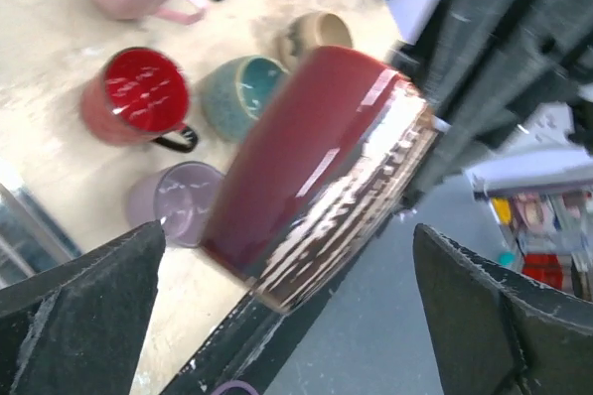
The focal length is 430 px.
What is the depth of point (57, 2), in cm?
44.7
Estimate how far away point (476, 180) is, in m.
1.03
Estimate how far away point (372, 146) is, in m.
0.14
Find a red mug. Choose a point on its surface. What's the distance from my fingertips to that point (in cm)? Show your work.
Where the fingertips would meet: pixel (287, 233), depth ≈ 14.8 cm
Red mug: pixel (337, 142), depth ≈ 14.1 cm
Ahead = object depth - fingertip depth = 14.1 - 14.8 = -0.7 cm
Right of the fingertips ≈ 1.7 cm
Down from the fingertips ≈ -3.1 cm
Straight-line distance = sqrt(ahead^2 + right^2 + down^2) = sqrt((-0.7)^2 + 1.7^2 + (-3.1)^2) = 3.6 cm
